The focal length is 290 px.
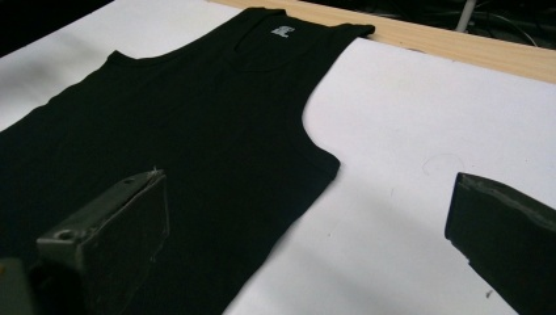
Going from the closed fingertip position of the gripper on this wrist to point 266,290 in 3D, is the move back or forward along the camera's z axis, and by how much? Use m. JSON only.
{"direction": "forward", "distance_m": 0.074}

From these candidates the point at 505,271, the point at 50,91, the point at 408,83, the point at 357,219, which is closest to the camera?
the point at 505,271

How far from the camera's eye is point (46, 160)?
292mm

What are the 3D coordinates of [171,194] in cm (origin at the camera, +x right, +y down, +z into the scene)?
(-9.0, 3.1, 24.1)

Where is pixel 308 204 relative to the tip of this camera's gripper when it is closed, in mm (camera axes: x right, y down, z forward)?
(16, 27, 108)

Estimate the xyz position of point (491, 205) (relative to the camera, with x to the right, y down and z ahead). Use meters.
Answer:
(0.057, 0.012, 0.075)

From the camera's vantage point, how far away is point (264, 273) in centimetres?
19.3

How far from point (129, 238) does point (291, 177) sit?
176 mm

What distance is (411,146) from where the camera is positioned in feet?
0.794

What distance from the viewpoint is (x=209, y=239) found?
8.32 inches

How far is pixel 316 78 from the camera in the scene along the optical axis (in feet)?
1.036

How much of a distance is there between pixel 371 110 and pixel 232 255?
7.20 inches

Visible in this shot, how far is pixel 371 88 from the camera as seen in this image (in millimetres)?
294

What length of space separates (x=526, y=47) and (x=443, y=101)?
0.166 metres

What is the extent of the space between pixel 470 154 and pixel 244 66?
254 millimetres

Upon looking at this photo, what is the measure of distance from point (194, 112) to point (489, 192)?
0.279 m

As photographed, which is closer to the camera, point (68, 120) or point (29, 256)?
point (29, 256)

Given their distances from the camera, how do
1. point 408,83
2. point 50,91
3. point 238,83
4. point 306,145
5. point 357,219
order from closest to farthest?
point 357,219 < point 306,145 < point 408,83 < point 238,83 < point 50,91

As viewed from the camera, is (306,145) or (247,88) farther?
(247,88)

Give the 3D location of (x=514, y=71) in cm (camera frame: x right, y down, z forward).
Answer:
(26.0, -9.5, 30.9)

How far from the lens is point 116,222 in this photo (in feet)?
0.207

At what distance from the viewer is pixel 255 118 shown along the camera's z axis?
0.286 meters

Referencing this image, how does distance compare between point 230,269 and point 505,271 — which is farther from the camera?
point 230,269

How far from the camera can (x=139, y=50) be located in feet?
1.358

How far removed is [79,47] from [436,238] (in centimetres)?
54.6

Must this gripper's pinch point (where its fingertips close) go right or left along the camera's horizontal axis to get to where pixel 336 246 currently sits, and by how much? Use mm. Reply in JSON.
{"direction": "right", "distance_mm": 32}

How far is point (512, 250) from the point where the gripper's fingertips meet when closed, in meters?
0.067
